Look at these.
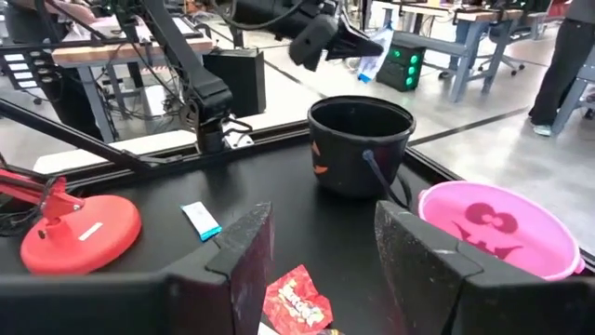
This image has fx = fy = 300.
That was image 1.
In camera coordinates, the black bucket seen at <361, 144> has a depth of 1.4 ft.
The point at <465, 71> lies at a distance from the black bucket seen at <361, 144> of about 10.8 ft.
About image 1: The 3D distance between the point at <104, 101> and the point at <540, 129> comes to 11.0 ft.
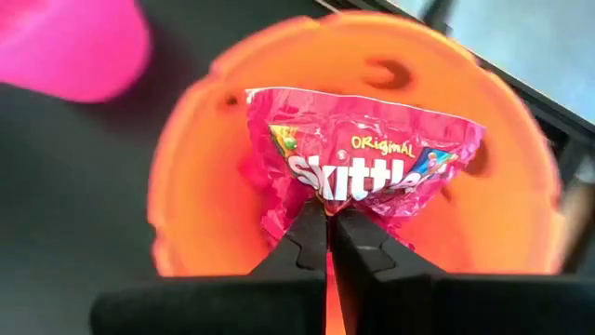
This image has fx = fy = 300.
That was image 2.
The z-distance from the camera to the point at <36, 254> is 0.8 ft.
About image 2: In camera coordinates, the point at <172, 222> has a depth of 0.5 ft.
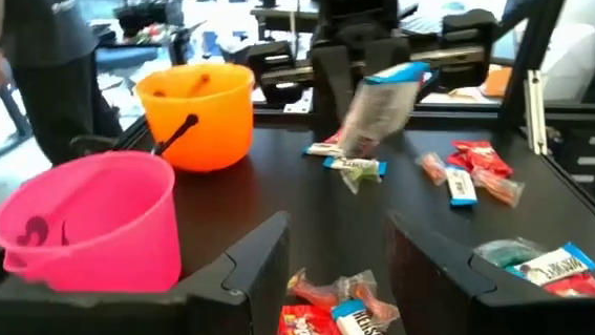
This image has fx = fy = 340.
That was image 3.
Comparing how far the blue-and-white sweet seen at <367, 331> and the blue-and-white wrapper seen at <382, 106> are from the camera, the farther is the blue-and-white sweet.
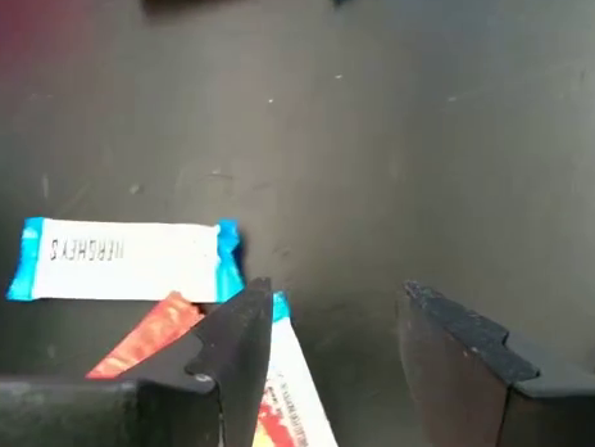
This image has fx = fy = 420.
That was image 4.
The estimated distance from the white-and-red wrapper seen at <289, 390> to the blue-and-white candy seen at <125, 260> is 0.3 ft.
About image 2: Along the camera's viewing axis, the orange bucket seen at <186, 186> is 0.5 ft out.
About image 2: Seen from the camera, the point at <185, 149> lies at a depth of 0.5 ft.
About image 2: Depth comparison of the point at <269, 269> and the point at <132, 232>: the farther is the point at <132, 232>.
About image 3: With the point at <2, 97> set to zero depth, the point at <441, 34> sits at -7.3 ft.
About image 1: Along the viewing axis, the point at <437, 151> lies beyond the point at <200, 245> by 6.2 ft.
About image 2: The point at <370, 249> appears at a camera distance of 0.2 ft.
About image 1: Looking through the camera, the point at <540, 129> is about 8.6 ft away.
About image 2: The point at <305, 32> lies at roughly 0.5 ft from the camera.
